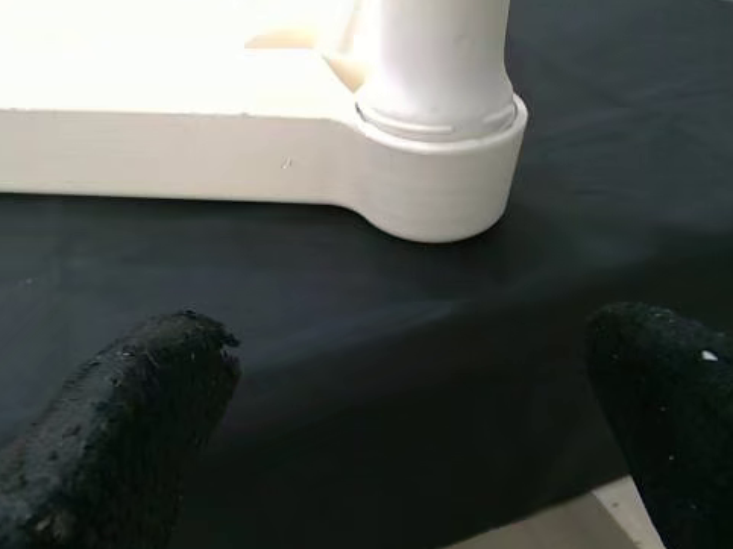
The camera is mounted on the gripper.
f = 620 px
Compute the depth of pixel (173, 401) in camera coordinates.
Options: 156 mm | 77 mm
77 mm
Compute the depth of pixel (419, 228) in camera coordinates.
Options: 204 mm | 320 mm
204 mm
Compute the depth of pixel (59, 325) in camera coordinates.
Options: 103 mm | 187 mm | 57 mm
187 mm
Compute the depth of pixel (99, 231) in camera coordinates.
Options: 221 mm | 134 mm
221 mm
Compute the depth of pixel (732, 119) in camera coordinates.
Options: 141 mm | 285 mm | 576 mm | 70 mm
285 mm
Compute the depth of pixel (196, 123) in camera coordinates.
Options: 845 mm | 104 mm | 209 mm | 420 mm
209 mm
